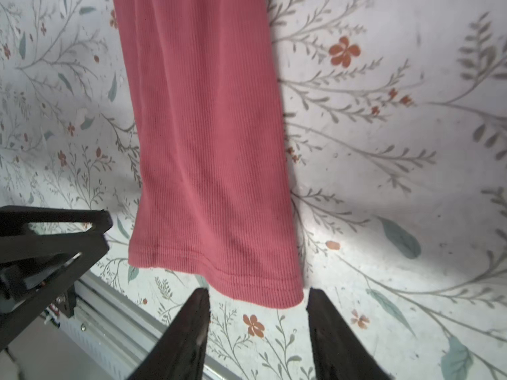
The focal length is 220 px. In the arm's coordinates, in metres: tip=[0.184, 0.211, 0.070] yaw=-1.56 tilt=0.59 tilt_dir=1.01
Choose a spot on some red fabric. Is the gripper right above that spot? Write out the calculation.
Red fabric: at (213, 227)
Going straight down, the gripper lands at: (296, 250)
Offset right in the image: about -0.054 m
Offset up in the image: about 0.008 m
Image right, in the arm's axes = (cos(yaw), sin(yaw)) = (cos(-1.56), sin(-1.56)) = (0.011, -1.000)
Image up, in the arm's axes = (-sin(yaw), cos(yaw)) = (1.000, 0.011)
Move = offset right * image right + offset up * image up = -0.054 * (0.011, -1.000) + 0.008 * (1.000, 0.011) = (0.007, 0.054) m
New position = tip + move = (0.184, 0.211) + (0.007, 0.054) = (0.191, 0.265) m
Length of the move = sqrt(0.007^2 + 0.054^2) = 0.054 m
Lined up (within 0.02 m)? 0.054 >= 0.02, so no
